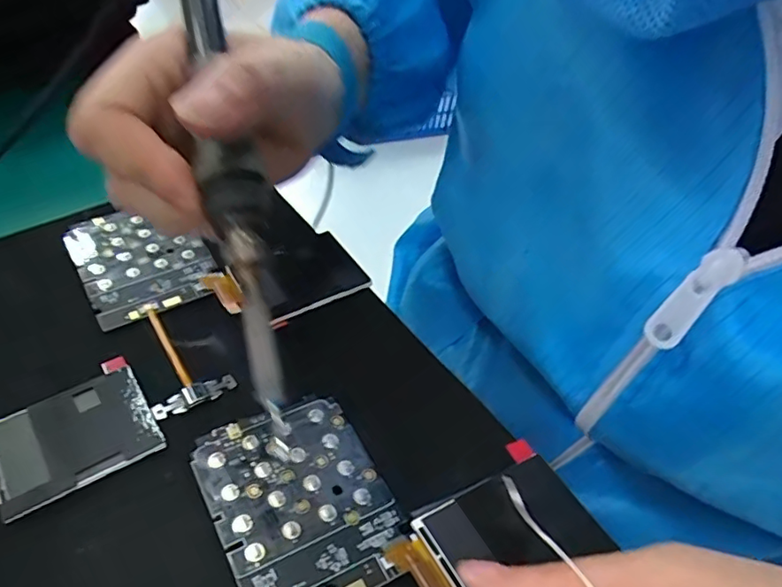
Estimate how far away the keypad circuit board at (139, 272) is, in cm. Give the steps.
Endpoints: (84, 292), (207, 247)
Physical span ~ 6.6 cm
Span in pixels = sqrt((207 - 84)**2 + (292 - 247)**2) = 131 px
Focal length ~ 560 px
Distance from the camera = focal length * physical span / span in pixels = 560 * 6.6 / 131 = 28.2 cm
